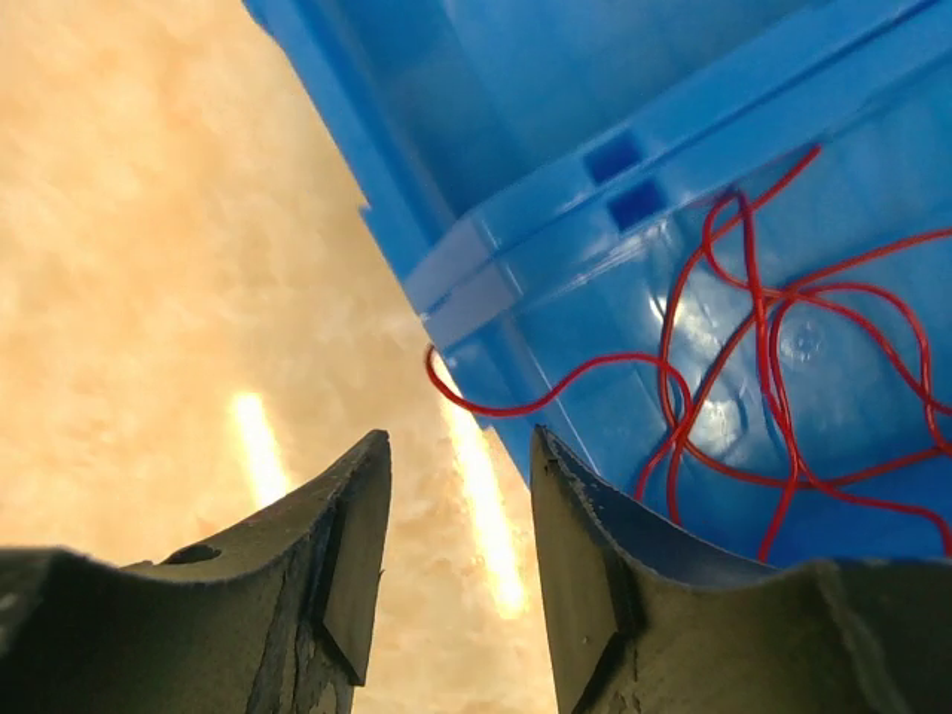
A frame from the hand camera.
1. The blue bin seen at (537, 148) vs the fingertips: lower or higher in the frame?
Higher.
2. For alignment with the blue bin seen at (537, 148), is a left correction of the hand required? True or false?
False.
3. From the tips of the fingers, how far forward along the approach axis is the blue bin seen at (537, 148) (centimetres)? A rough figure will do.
13 centimetres.
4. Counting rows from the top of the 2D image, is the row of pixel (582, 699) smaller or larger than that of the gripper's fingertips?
Larger.
